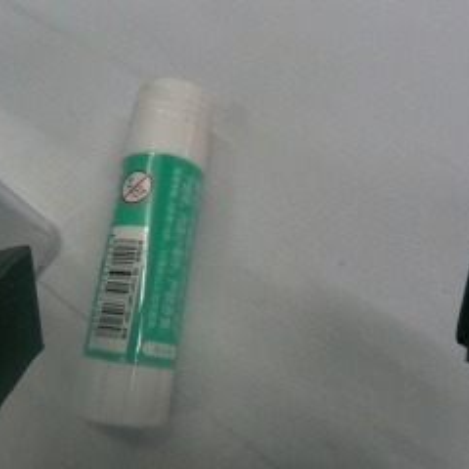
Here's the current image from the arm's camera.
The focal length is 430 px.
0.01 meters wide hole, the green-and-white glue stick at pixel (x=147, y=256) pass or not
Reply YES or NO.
NO.
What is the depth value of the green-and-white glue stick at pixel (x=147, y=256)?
111 millimeters.
